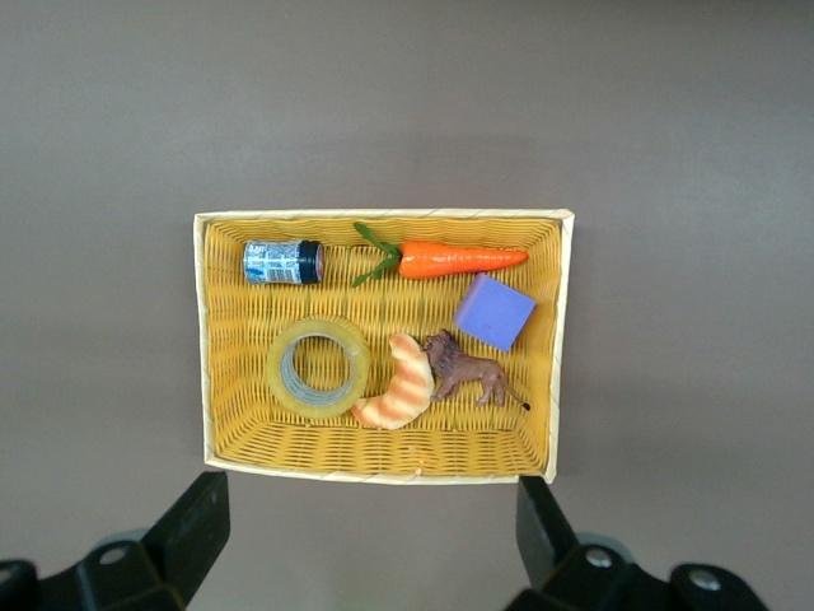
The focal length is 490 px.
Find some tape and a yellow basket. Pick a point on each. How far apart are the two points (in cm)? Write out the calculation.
Tape: pixel (309, 401), depth ≈ 55.2 cm
Yellow basket: pixel (459, 442), depth ≈ 57.1 cm
Difference in the image plane ≈ 17.8 cm
Depth difference = 57.1 − 55.2 = 1.9 cm
Straight-line distance = √(difference in the image plane² + depth difference²) = √(17.8² + 1.9²) = 17.9 cm
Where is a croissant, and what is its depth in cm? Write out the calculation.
Location: (391, 410)
Opposite edges: (378, 427), (421, 349)
Size in the image = √((421 − 378)² + (427 − 349)²) = 89 px
Actual size ≈ 10.4 cm
Distance from the camera = focal length × actual size / size in the image = 490 × 10.4 / 89 = 57.3 cm
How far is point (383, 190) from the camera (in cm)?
55.9
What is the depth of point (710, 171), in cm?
54.4
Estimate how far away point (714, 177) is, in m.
0.55
